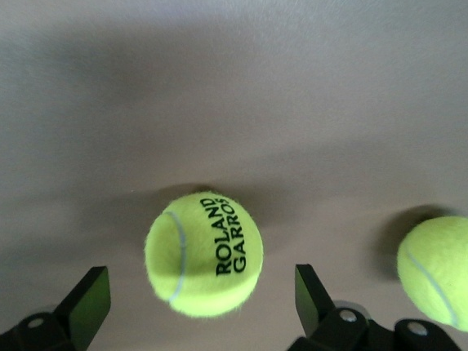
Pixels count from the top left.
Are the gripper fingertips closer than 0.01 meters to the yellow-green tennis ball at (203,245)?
No.
